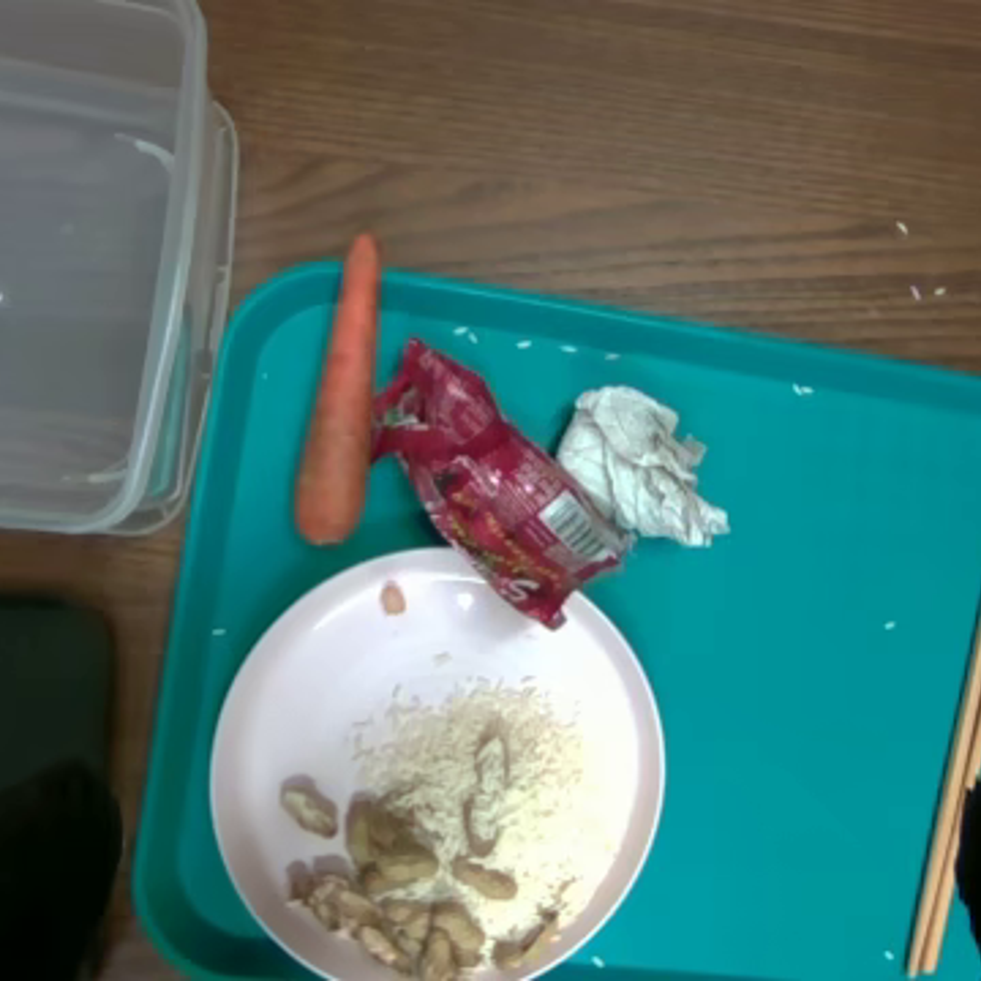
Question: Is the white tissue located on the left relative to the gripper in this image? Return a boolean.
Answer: False

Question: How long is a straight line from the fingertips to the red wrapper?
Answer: Approximately 28 centimeters.

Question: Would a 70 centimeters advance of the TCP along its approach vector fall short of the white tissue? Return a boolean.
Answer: False

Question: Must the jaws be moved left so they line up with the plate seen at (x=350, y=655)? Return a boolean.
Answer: True

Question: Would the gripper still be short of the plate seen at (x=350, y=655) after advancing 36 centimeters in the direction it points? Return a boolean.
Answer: False

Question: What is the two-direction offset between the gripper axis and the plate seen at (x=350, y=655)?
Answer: Left: 8 centimeters, then down: 15 centimeters.

